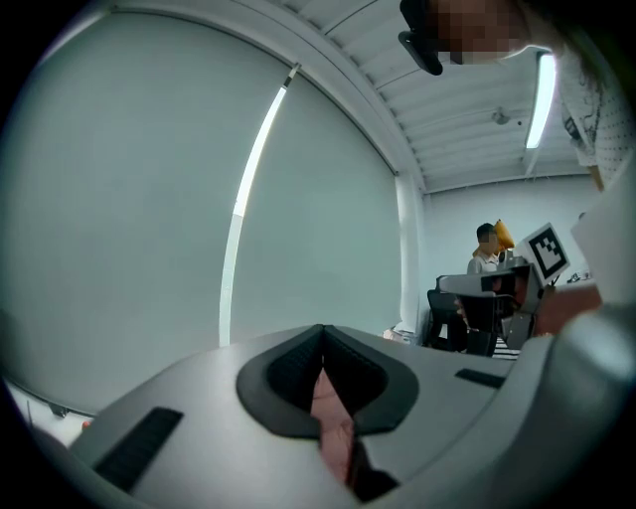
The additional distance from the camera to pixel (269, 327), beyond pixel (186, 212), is 6.9 in.
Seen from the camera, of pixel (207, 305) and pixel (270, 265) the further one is pixel (270, 265).
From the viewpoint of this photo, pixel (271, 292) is 22.2 in away.
